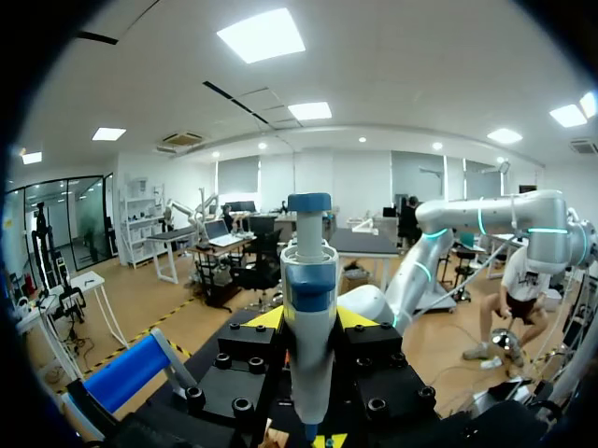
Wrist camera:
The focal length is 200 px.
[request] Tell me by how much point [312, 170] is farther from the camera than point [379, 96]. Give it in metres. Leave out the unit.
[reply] 3.05
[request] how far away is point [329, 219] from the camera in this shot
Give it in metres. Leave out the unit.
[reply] 4.13
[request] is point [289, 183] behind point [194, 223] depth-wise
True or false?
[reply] true
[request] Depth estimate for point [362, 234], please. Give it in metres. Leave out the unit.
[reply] 2.46
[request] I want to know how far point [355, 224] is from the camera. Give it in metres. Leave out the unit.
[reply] 3.52
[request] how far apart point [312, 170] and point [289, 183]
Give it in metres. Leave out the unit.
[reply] 0.73
